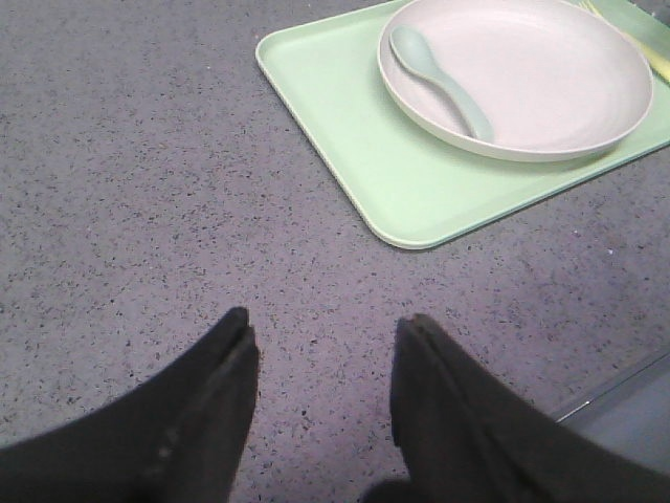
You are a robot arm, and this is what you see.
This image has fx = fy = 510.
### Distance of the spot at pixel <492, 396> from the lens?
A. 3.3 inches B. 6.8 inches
A.

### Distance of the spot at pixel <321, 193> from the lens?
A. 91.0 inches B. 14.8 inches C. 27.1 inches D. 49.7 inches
B.

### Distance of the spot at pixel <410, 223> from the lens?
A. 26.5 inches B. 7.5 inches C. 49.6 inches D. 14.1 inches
D.

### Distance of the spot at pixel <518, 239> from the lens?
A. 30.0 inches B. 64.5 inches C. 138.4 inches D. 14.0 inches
D.

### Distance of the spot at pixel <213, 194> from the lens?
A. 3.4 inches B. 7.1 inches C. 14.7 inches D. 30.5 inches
C.

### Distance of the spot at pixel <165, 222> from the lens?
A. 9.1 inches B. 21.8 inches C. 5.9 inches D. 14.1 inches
D.

